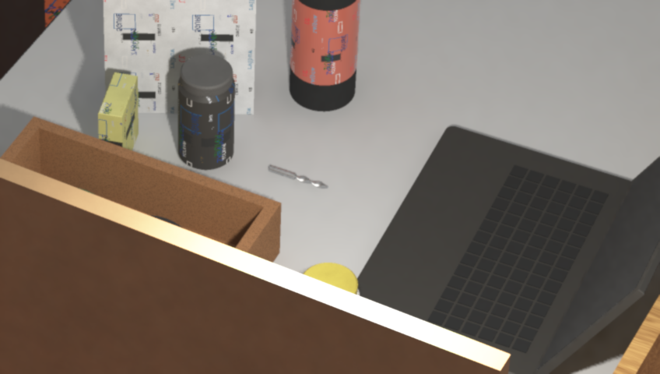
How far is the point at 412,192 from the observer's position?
3306mm

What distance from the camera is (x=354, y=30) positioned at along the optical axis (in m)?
3.355

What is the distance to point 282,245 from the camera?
3.257 metres

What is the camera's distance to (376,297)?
3188 millimetres

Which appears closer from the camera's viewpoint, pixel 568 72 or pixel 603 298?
pixel 603 298

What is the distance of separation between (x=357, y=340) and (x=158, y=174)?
805 mm

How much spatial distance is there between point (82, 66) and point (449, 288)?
0.545 m

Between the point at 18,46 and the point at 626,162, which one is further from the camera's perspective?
the point at 18,46

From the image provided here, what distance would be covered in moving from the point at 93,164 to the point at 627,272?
61.1 cm

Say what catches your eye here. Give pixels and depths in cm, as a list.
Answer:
- box (120, 111): 327.2 cm

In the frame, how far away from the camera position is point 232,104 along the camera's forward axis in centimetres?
328.7

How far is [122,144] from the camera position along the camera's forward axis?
329.5 cm

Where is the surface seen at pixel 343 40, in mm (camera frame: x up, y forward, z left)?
(164, 3348, -15)

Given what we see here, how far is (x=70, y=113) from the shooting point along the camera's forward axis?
3.398m

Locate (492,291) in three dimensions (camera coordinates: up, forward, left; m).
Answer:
(-0.111, 3.200, -0.173)

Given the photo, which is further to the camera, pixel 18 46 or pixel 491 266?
pixel 18 46

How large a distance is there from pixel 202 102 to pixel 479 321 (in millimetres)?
388

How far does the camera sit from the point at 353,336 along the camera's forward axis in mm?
2465
